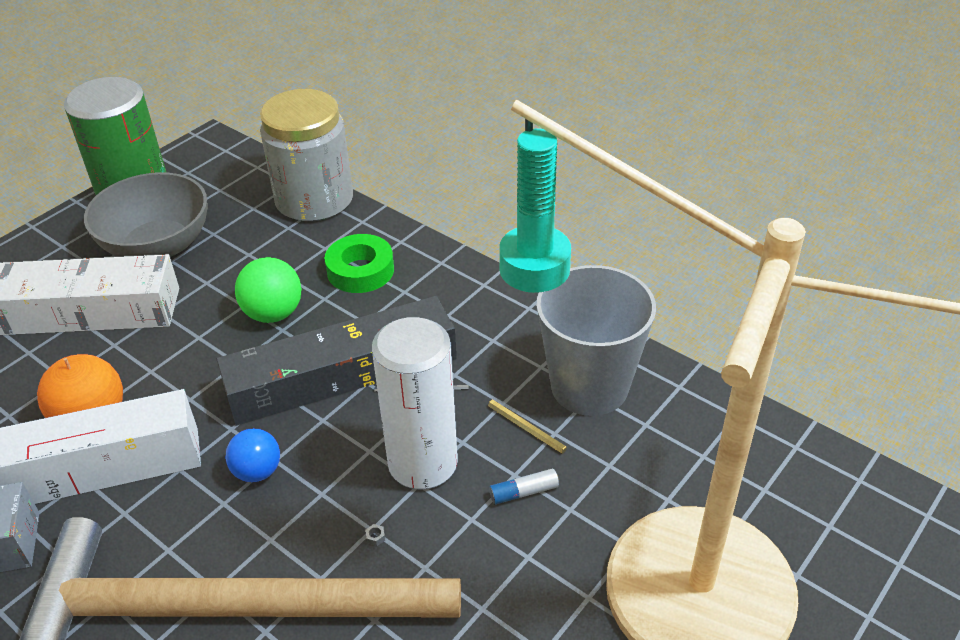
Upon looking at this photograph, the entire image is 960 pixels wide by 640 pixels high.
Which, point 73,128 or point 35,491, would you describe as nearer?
point 35,491

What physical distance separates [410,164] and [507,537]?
1.958 m

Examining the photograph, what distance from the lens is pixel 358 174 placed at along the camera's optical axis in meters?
2.552

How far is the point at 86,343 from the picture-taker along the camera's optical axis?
86.7 centimetres

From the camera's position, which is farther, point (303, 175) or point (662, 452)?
point (303, 175)

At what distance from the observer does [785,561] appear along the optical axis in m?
0.678

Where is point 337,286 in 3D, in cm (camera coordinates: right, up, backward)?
(-13.0, 3.1, -90.9)

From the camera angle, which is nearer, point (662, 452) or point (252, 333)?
point (662, 452)

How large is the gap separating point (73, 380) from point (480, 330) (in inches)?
13.02

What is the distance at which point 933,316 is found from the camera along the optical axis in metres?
2.125

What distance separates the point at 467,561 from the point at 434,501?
2.26 inches

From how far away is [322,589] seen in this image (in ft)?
2.154

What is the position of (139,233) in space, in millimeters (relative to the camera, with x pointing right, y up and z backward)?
(-332, 84, -971)

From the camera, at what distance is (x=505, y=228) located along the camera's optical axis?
93.58 inches

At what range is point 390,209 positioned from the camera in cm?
99.6

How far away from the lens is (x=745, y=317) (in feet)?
1.415

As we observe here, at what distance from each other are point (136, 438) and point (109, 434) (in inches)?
0.80
